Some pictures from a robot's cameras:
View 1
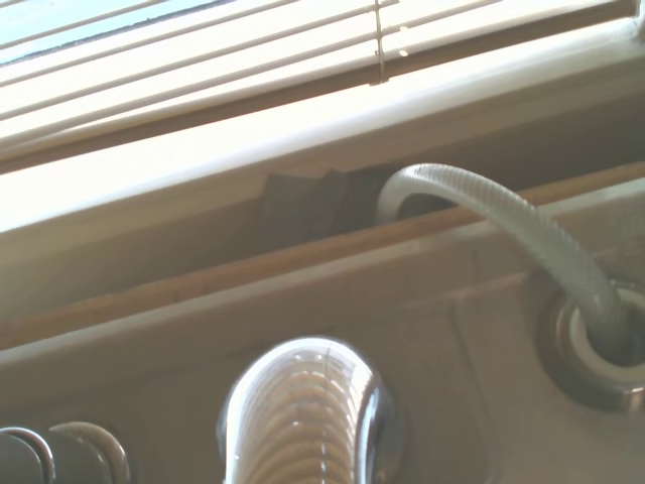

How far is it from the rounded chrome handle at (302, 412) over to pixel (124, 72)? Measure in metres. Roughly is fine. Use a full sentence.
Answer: In the real scene, the rounded chrome handle at (302, 412) and pixel (124, 72) are separated by 0.22 meters, point to point.
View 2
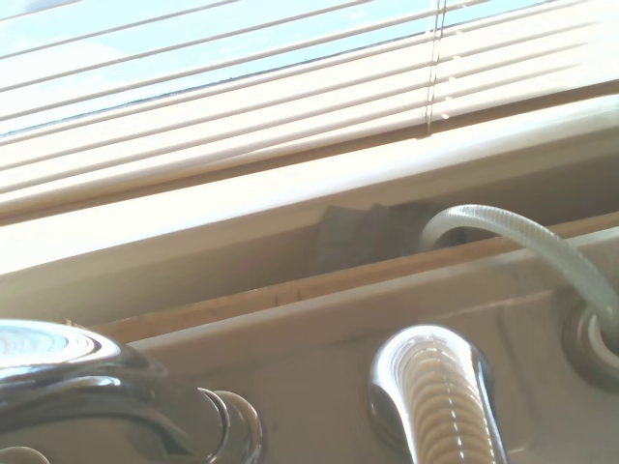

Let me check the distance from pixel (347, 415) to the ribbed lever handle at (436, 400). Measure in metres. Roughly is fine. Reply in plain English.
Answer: Straight-line distance, pixel (347, 415) to the ribbed lever handle at (436, 400): 0.11 meters.
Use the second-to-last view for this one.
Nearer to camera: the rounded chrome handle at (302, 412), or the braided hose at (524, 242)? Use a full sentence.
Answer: Comparing the rounded chrome handle at (302, 412) with the braided hose at (524, 242), the nearer to the camera is the rounded chrome handle.
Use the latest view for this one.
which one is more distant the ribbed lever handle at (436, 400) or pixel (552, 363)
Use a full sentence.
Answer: Out of the ribbed lever handle at (436, 400) and pixel (552, 363), the one further from the camera is pixel (552, 363).
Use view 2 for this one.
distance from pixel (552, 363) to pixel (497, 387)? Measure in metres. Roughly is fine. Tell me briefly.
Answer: From pixel (552, 363) to pixel (497, 387) it is 0.03 meters.
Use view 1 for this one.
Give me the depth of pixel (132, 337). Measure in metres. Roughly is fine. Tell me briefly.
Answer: Along the camera's viewing axis, pixel (132, 337) is 0.24 meters out.
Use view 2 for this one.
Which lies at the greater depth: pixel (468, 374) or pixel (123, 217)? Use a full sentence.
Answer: Seen from the camera, of pixel (468, 374) and pixel (123, 217) the further one is pixel (123, 217).
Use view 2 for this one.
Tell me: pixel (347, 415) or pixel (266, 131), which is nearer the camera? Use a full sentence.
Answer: For pixel (347, 415) versus pixel (266, 131), closer to the camera is pixel (347, 415).
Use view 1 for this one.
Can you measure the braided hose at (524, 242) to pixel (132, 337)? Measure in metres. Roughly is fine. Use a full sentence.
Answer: From the braided hose at (524, 242) to pixel (132, 337) it is 0.15 meters.
